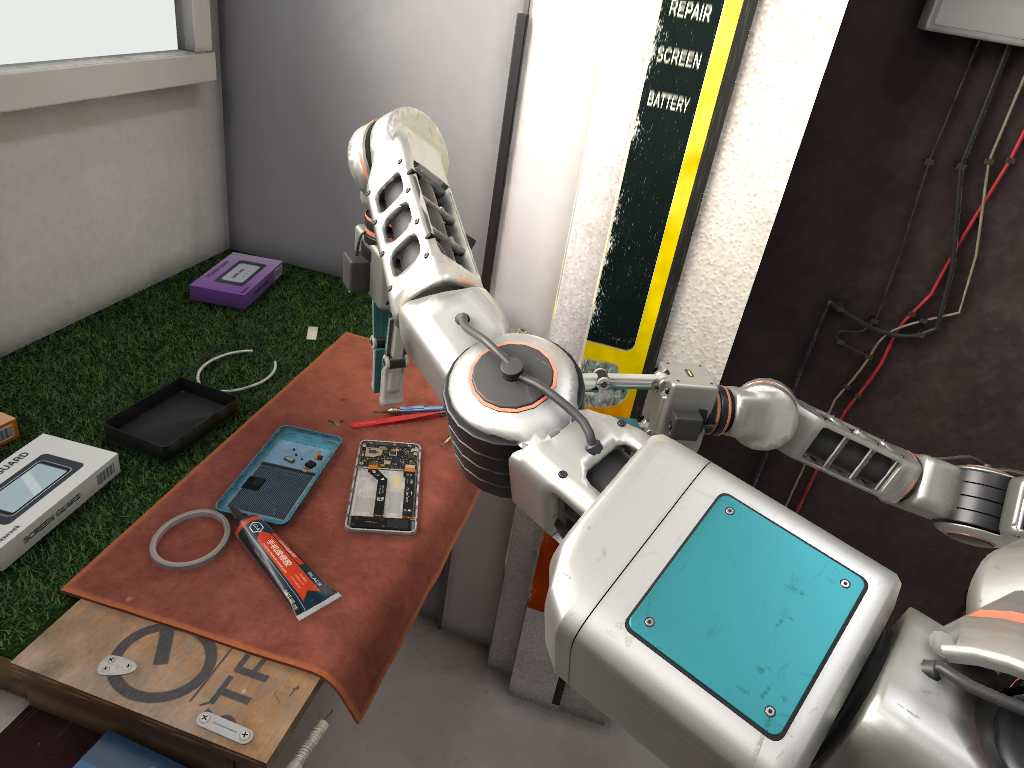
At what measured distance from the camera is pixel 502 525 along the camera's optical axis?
1393 mm

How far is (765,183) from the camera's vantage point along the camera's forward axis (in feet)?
2.95

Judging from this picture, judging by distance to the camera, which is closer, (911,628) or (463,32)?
(911,628)

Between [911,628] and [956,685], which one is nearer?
[956,685]

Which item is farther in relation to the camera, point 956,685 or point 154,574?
point 154,574

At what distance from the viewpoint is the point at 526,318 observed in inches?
46.45

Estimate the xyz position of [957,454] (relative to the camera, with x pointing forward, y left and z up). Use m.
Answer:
(1.244, -0.762, -0.121)

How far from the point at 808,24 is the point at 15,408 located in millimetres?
987

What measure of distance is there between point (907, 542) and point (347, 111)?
1.24m

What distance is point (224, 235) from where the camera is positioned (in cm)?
127.3

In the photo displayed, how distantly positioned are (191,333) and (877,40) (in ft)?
3.42

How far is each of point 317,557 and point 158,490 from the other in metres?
0.19

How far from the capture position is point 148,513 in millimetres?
700

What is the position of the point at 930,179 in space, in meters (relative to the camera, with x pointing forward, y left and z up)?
(1.070, -0.616, 0.301)

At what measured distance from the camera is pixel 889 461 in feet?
3.11

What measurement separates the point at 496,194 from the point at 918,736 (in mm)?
902

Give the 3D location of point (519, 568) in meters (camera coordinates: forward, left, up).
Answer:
(1.356, -0.014, -0.344)

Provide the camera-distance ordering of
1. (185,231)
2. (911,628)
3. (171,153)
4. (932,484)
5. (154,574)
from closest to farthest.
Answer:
(911,628)
(154,574)
(932,484)
(171,153)
(185,231)

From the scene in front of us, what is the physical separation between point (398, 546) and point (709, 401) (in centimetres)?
40.3

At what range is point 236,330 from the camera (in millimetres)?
1043

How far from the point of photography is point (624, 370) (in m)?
1.06

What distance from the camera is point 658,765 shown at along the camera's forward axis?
1.37 meters

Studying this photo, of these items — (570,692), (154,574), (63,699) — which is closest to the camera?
(63,699)
